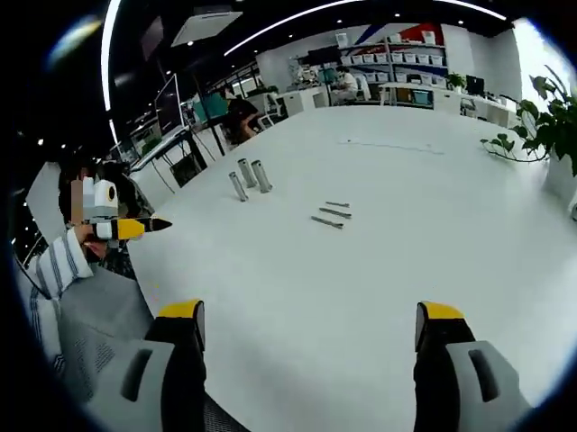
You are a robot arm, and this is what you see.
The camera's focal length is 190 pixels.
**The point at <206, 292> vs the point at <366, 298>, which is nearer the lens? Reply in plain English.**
The point at <366, 298>, it seems.

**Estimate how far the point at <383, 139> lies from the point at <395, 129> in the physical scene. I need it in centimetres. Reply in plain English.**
Approximately 20.7 centimetres.

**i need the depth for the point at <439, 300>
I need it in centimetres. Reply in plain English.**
That's 15.3 centimetres.

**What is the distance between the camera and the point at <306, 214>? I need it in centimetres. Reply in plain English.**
The camera is 36.4 centimetres from the point at <306, 214>.

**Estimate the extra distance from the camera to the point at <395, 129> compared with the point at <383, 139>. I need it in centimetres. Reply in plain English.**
It's 10.9 centimetres farther away.

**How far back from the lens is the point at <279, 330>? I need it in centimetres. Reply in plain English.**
I'd say 18.8 centimetres.

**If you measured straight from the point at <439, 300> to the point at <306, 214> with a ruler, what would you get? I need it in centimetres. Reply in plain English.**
Approximately 27.1 centimetres.

